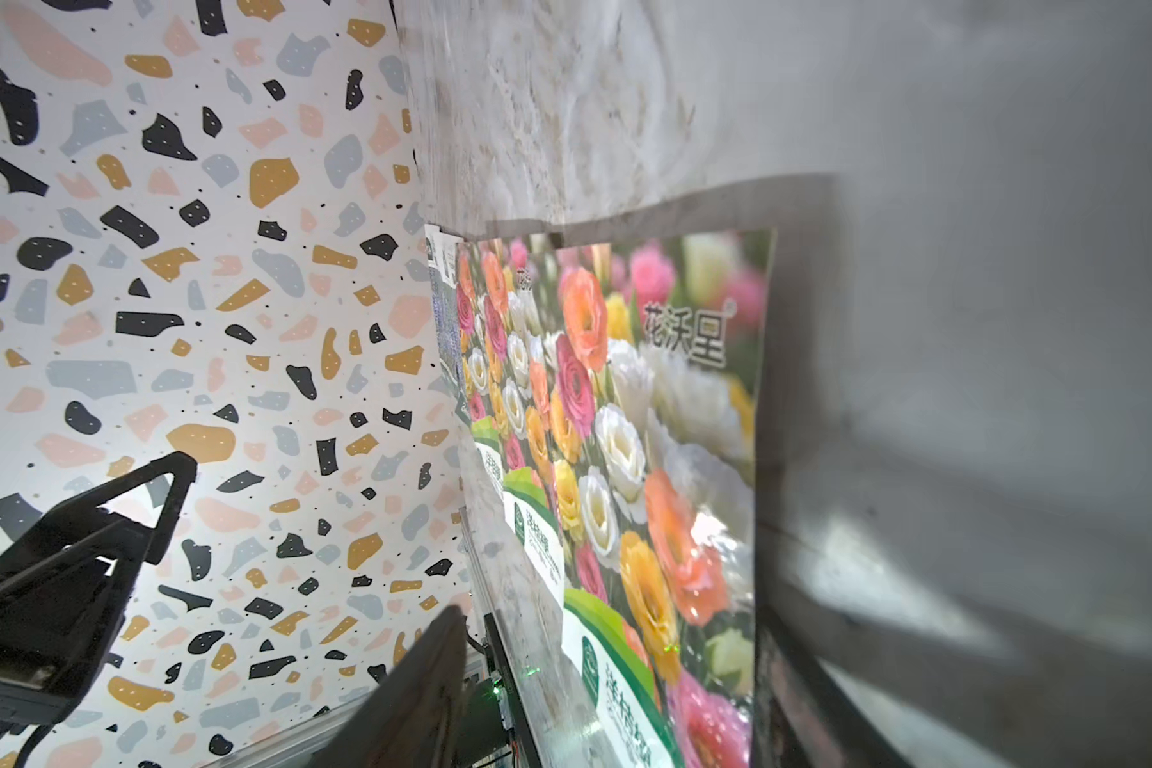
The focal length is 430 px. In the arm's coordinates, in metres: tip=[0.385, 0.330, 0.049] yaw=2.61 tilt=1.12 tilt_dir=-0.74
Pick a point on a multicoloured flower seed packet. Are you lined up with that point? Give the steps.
Multicoloured flower seed packet: at (612, 345)
Where the gripper would land if it went straight down: (685, 594)
Gap right in the picture ≈ -0.034 m
Gap up in the picture ≈ 0.051 m
Picture right, in the arm's axes = (cos(yaw), sin(yaw)) = (cos(2.61), sin(2.61)) = (-0.862, 0.507)
Picture up, in the arm's axes = (-sin(yaw), cos(yaw)) = (-0.507, -0.862)
Move = gap right · picture right + gap up · picture up = -0.034 · (-0.862, 0.507) + 0.051 · (-0.507, -0.862) = (0.003, -0.061) m
New position = tip + move = (0.385, 0.330) + (0.003, -0.061) = (0.388, 0.269) m
Distance to move = √(0.003² + (-0.061)²) = 0.061 m
Lined up (within 0.02 m)? 0.061 ≥ 0.02, so no
